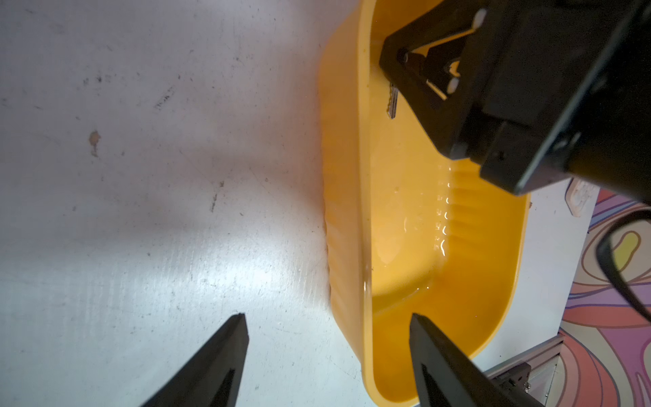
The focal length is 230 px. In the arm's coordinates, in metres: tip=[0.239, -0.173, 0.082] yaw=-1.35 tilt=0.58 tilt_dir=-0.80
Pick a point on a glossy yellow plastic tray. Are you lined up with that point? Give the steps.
Glossy yellow plastic tray: at (426, 229)
Going straight down, the gripper lands at: (275, 261)
Error right in the image ~ 0.148 m
Error up in the image ~ -0.001 m
Image right, in the arm's axes = (cos(yaw), sin(yaw)) = (cos(-1.35), sin(-1.35)) = (0.219, -0.976)
Image up, in the arm's axes = (-sin(yaw), cos(yaw)) = (0.976, 0.219)
Move = error right * image right + error up * image up = 0.148 * (0.219, -0.976) + (-0.001) * (0.976, 0.219) = (0.031, -0.145) m
Target = tip + move = (0.239, -0.173) + (0.031, -0.145) = (0.270, -0.318) m
Distance to move = sqrt(0.031**2 + (-0.145)**2) = 0.148 m
Lined up (within 0.02 m)? 0.148 >= 0.02, so no
